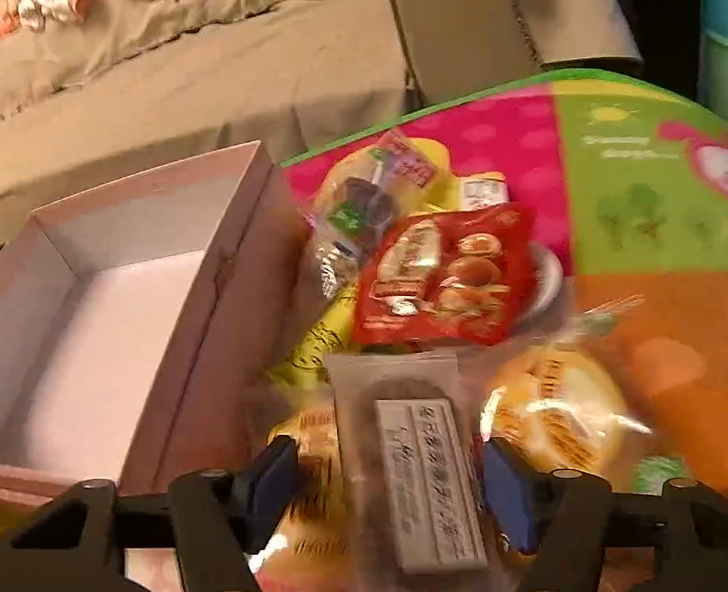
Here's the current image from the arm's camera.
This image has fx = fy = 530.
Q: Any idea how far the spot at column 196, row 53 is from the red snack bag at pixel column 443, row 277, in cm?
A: 101.7
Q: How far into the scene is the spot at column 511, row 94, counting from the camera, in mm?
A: 378
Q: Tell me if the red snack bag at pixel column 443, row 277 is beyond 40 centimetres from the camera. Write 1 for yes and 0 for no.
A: 0
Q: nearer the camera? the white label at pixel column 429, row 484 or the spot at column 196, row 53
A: white label at pixel column 429, row 484
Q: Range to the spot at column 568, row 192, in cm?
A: 27.3
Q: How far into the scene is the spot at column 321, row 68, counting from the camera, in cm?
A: 75.4
